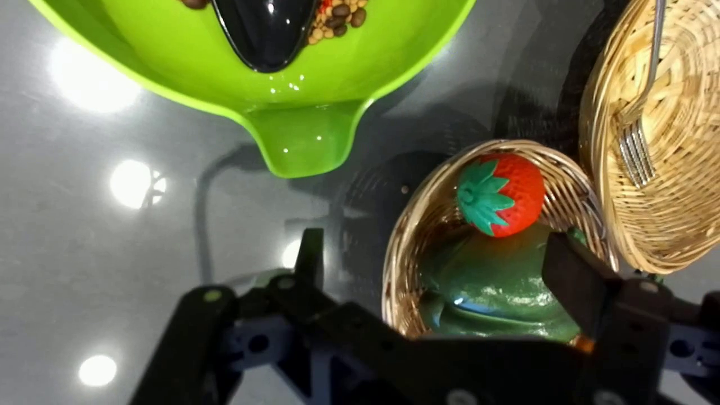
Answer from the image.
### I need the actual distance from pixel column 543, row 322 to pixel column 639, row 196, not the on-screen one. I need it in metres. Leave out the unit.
0.168

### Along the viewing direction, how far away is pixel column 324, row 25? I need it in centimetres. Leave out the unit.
22.1

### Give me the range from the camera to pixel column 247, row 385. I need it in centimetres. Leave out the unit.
26.6

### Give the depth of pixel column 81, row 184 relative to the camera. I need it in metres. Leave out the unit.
0.218

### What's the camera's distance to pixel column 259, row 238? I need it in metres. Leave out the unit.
0.251

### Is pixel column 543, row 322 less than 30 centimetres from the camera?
yes

